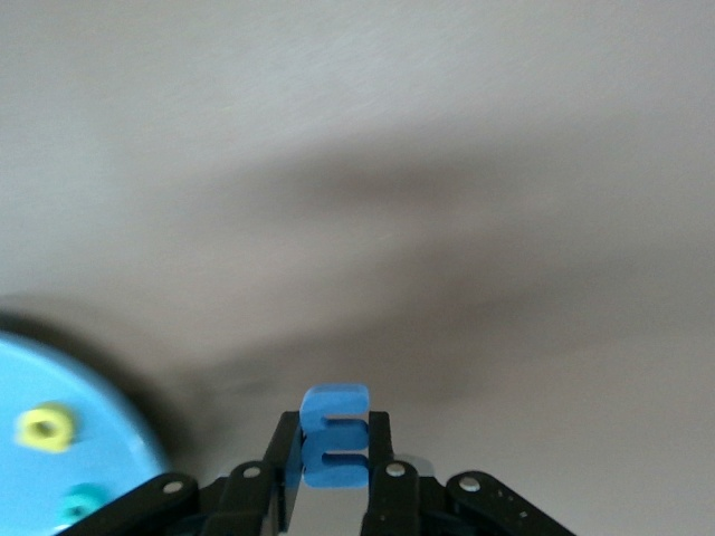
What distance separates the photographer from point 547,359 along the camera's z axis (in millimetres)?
215

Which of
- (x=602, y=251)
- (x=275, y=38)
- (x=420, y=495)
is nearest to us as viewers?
(x=420, y=495)

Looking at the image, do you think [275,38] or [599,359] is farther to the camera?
[599,359]

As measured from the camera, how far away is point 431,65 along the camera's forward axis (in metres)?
0.173

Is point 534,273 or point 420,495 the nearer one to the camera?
point 420,495

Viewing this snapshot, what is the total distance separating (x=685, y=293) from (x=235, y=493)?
212 mm

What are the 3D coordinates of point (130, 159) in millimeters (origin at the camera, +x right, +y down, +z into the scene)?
(-101, -50, 188)

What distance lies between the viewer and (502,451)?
233 millimetres

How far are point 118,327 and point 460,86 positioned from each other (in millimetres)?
195

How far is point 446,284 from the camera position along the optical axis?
0.667ft

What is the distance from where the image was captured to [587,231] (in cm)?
19.4

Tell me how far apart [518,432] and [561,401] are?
28mm

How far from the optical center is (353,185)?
0.190m

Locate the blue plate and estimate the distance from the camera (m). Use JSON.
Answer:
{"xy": [78, 419], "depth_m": 0.226}

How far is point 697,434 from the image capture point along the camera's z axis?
22.7cm

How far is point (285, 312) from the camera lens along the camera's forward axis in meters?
0.210

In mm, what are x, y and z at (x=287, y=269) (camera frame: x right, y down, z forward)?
(-34, -2, 203)

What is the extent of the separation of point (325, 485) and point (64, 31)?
20.1cm
